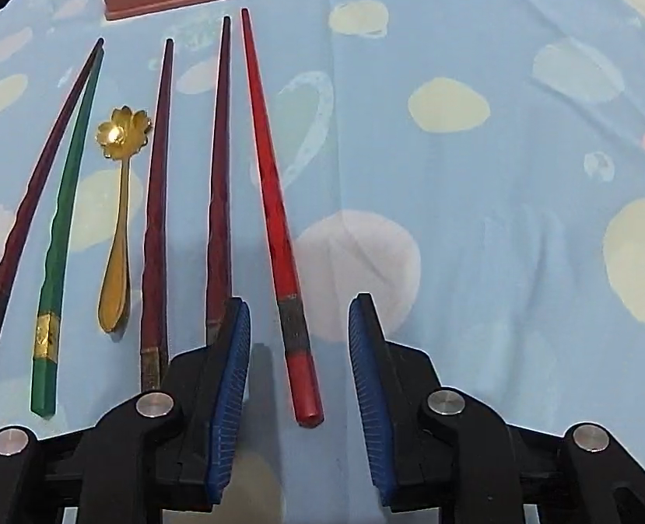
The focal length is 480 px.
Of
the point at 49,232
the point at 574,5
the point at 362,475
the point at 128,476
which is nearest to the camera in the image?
the point at 128,476

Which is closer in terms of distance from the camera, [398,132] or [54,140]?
[398,132]

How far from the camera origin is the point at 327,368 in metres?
0.138

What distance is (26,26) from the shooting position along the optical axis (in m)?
0.333

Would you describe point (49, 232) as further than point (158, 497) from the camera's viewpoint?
Yes

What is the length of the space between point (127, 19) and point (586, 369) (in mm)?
343

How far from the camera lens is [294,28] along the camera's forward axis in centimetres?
24.2

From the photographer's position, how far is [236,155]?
0.192m

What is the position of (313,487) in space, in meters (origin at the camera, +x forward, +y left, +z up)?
(0.119, 0.002, -0.060)

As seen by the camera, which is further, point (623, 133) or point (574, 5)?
point (574, 5)

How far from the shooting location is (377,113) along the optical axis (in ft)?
0.631

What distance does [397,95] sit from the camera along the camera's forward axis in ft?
0.647

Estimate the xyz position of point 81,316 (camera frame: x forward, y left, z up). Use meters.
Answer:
(0.160, 0.087, -0.022)

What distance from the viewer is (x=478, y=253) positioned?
0.490ft

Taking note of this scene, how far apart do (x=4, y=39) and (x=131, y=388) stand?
37.6 centimetres

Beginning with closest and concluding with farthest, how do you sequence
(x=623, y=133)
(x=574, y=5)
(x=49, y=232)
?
1. (x=623, y=133)
2. (x=49, y=232)
3. (x=574, y=5)

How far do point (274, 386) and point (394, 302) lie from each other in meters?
0.044

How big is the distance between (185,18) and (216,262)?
19.9 centimetres

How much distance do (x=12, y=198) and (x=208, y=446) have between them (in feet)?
0.648

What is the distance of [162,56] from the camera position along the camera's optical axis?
251 mm

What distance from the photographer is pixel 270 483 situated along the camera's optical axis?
0.121 metres

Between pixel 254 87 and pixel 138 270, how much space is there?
104 millimetres

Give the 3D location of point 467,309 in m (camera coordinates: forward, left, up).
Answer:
(0.140, -0.043, -0.015)
